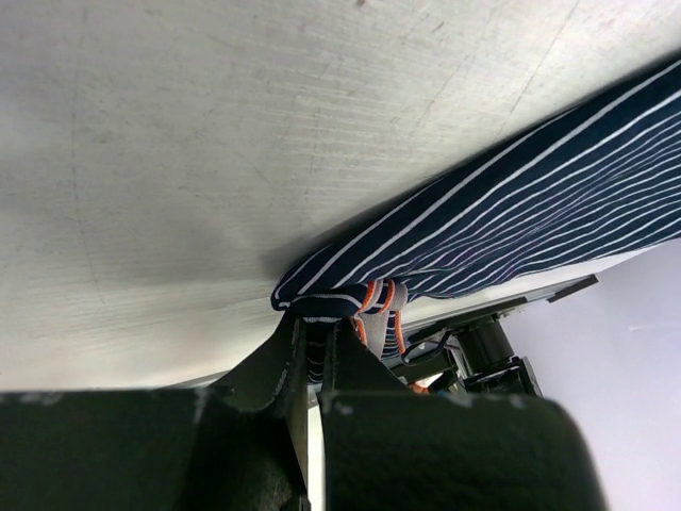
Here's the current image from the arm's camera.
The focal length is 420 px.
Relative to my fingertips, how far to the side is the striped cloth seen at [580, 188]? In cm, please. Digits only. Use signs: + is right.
7.7
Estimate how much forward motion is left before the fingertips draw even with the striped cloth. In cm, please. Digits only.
1.4
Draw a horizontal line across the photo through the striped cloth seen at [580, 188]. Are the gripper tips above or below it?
below
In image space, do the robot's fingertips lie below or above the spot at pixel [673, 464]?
above
